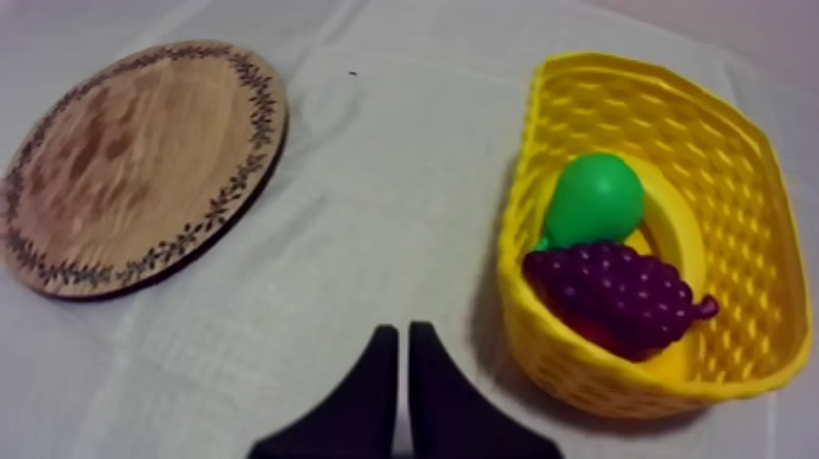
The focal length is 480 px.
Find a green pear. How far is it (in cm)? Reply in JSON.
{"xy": [595, 202], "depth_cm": 28.6}
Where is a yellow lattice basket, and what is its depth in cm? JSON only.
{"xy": [744, 171], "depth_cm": 28.1}
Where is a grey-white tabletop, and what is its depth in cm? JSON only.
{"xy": [390, 220], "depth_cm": 33.1}
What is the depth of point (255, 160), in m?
0.342
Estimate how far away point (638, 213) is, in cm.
29.7
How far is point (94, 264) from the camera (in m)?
0.289
